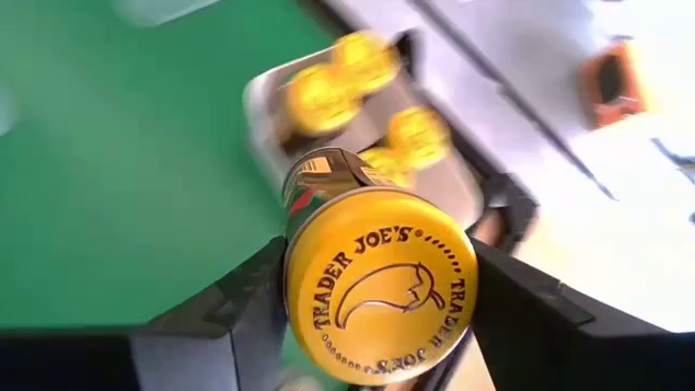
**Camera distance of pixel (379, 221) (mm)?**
78mm.

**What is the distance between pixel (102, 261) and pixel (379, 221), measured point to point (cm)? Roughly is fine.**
28cm.

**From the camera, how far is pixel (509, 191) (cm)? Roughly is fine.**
43cm.

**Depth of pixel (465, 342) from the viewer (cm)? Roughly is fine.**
36cm.

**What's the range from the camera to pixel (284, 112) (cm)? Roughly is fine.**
28cm.

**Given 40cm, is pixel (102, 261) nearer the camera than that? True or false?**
True.

